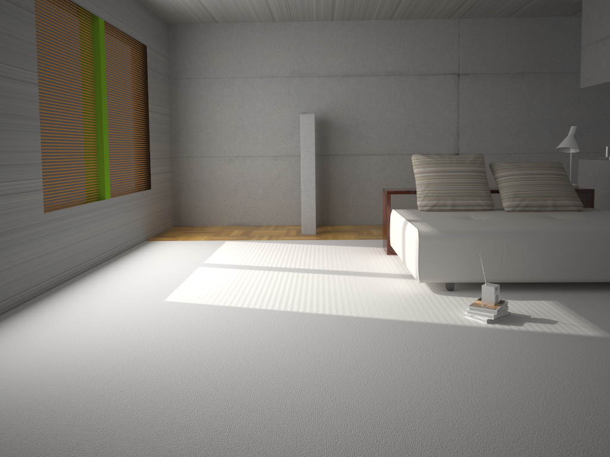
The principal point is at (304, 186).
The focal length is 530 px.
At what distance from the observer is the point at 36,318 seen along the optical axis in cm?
373

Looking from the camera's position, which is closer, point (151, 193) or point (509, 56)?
point (151, 193)

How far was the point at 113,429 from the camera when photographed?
222 cm

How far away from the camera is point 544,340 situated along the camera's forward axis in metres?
3.19

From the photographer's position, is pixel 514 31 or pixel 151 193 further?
pixel 514 31

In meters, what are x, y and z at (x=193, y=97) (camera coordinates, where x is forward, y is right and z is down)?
(8.18, -1.73, -1.38)

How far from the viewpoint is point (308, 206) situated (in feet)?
23.9

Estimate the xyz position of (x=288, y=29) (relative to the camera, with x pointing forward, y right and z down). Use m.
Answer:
(8.07, -0.26, -2.41)

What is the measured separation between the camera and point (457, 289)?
4382 millimetres

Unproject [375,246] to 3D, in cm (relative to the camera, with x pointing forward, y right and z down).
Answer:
(637, 85, 73)

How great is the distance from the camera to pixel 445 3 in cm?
716

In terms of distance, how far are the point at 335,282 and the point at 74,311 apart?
83.4 inches

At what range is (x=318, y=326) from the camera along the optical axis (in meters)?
3.50

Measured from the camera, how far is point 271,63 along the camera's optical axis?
812cm

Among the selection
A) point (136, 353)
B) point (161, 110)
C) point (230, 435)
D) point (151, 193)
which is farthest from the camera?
point (161, 110)

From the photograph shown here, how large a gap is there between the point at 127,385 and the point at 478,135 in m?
6.75

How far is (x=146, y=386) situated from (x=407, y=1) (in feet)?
19.7

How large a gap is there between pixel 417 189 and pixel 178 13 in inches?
172

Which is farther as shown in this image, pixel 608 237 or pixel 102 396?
pixel 608 237

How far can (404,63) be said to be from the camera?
805cm

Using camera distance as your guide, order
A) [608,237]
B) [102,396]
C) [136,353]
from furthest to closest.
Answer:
[608,237]
[136,353]
[102,396]

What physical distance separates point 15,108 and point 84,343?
6.40ft

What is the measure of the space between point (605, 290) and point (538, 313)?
98 centimetres
